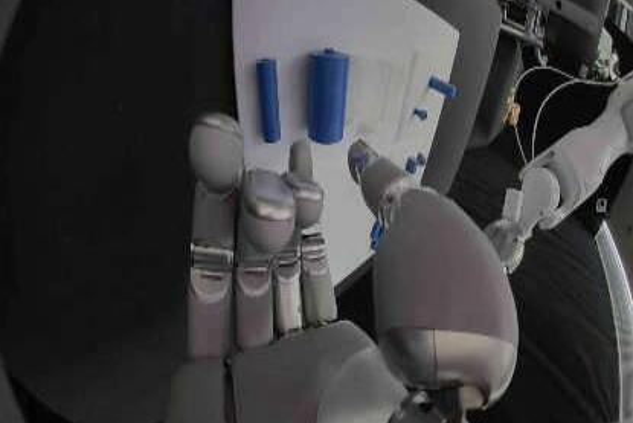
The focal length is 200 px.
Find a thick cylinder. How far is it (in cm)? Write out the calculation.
Location: (328, 93)
Edges: (305, 96), (347, 96)
Apparent size = 347 - 305 = 42 px
Physical size: about 3.3 cm
Distance from the camera = focal length * physical size / apparent size = 200 * 3.3 / 42 = 15.7 cm
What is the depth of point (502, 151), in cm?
233.3
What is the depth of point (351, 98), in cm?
19.4
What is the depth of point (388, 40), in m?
0.19
